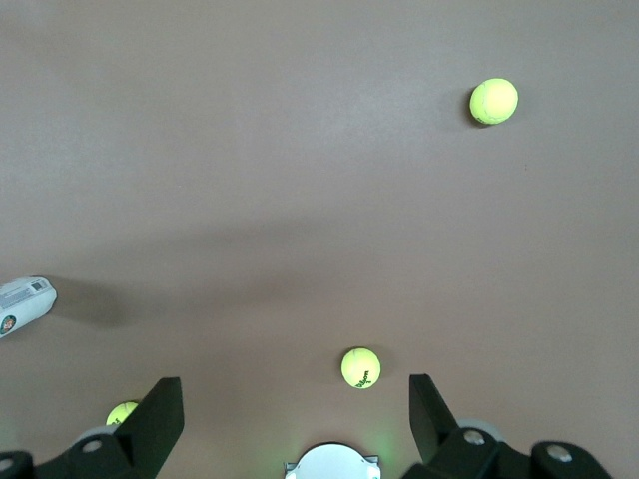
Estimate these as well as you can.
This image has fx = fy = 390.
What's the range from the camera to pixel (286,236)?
About 66.5cm.
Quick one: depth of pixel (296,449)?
Roughly 75.6cm.
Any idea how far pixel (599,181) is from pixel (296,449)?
Roughly 73.4cm in a straight line.
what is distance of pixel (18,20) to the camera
About 59.8cm from the camera.
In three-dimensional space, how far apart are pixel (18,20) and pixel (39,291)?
Approximately 43.3cm.
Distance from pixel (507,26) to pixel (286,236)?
Approximately 47.9cm.
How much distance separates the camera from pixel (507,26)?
Close to 58.8cm.
